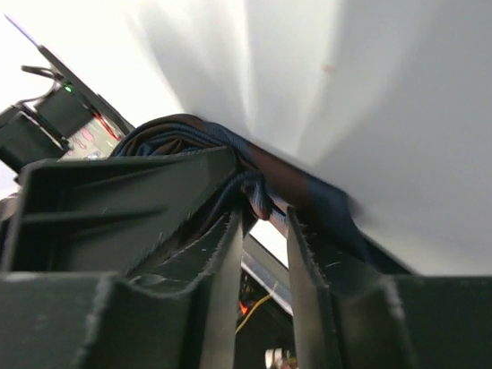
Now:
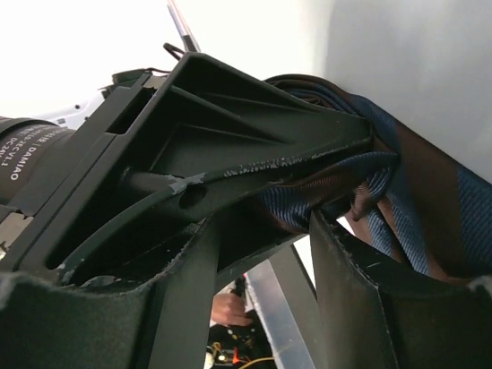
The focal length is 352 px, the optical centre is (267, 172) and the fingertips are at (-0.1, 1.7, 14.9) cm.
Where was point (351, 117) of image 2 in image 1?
[212, 152]
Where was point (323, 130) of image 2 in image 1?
[190, 180]
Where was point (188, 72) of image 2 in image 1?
[40, 185]
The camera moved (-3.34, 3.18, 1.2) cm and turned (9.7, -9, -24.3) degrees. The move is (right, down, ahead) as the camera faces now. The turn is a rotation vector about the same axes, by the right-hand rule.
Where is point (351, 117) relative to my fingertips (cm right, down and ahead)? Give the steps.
Same point in image 1: (212, 152)
Lens distortion: small
Without the rotation = (212, 152) rotated by (-9.7, 9, 24.3) degrees = (267, 201)
Disparity in x = 267 - 351 = -84 px
Pixels from centre = 267 - 267 = 0 px
Depth = (focal length · move right - pixels from centre · move ahead) / disparity = (352 · (-3.34) - 0 · 1.2) / (-84) = (-1175.68 - 0) / (-84) = -1175.68 / (-84) = 14.0 cm
Right of the camera = (x - centre x) · depth / focal length = (351 - 267) · 14.0 / 352 = 3.3 cm
Down from the camera = (y - centre y) · depth / focal length = (117 - 172) · 14.0 / 352 = -2.2 cm
Offset = (right, down, depth) - fingertips = (3.3, -2.2, 14.0) - (-0.1, 1.7, 14.9) = (3.4, -3.9, -0.9) cm
Is that point where the fingertips would close? no
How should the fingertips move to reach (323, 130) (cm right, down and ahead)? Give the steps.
Same point in image 1: (190, 180)
Lens distortion: small
Without the rotation = (190, 180) rotated by (-9.7, 9, 24.3) degrees = (235, 217)
Disparity in x = 235 - 323 = -88 px
Pixels from centre = 235 - 267 = -32 px
Depth = (focal length · move right - pixels from centre · move ahead) / disparity = (352 · (-3.34) - (-32) · 1.2) / (-88) = (-1175.68 - (-38.4)) / (-88) = -1137.28 / (-88) = 12.9 cm
Right of the camera = (x - centre x) · depth / focal length = (323 - 267) · 12.9 / 352 = 2.1 cm
Down from the camera = (y - centre y) · depth / focal length = (130 - 172) · 12.9 / 352 = -1.5 cm
Offset = (right, down, depth) - fingertips = (2.1, -1.5, 12.9) - (-0.1, 1.7, 14.9) = (2.2, -3.2, -2.0) cm
Is that point where the fingertips would close? no
